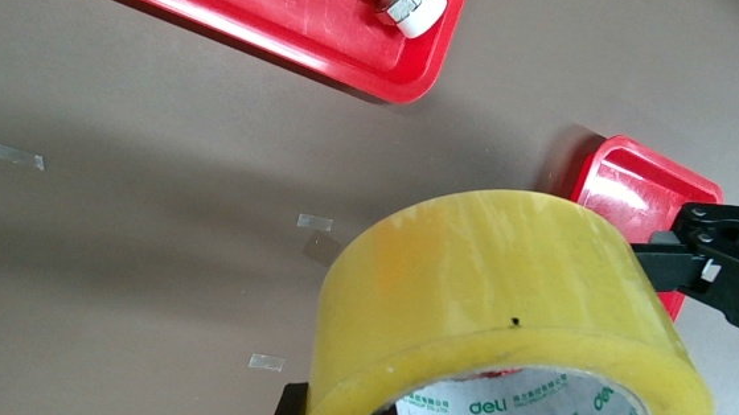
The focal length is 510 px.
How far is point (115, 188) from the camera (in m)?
0.360
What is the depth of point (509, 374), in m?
0.194
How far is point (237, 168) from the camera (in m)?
0.395
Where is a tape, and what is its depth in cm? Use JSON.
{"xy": [518, 287], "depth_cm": 11.3}
